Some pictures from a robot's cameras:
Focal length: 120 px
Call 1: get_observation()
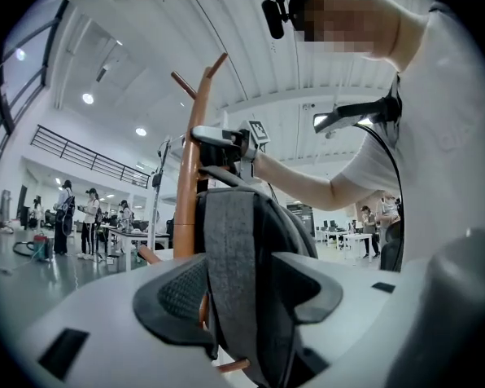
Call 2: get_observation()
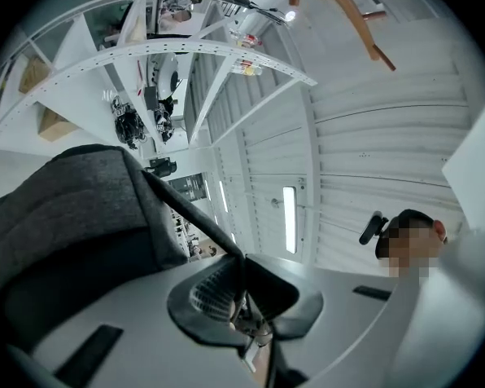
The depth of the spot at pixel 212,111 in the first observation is 1.6 metres.
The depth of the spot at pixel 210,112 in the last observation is 1.8 metres.
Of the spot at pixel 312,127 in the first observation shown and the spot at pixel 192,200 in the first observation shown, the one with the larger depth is the spot at pixel 312,127 in the first observation shown.
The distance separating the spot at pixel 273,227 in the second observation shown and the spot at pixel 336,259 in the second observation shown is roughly 1.5 metres.
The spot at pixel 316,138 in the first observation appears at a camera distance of 2.1 metres.
